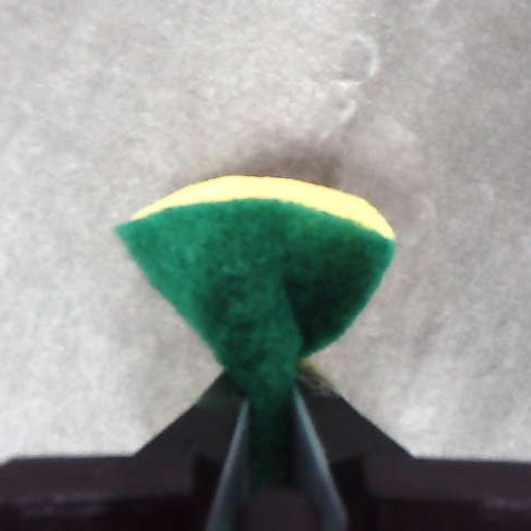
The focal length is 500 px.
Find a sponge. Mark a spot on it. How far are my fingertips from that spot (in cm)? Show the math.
Where the fingertips would meet: at (273, 383), depth ≈ 12.3 cm
Sponge: at (269, 262), depth ≈ 11.2 cm
Forward = object depth - fingertip depth = 11.2 - 12.3 = -1.1 cm
Right of the fingertips ≈ -0.1 cm
Down from the fingertips ≈ -3.0 cm
Total distance = sqrt(forward^2 + right^2 + down^2) = sqrt((-1.1)^2 + (-0.1)^2 + (-3.0)^2) = 3.2 cm
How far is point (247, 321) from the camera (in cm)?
11.0
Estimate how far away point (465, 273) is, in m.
0.140
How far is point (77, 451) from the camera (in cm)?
15.2
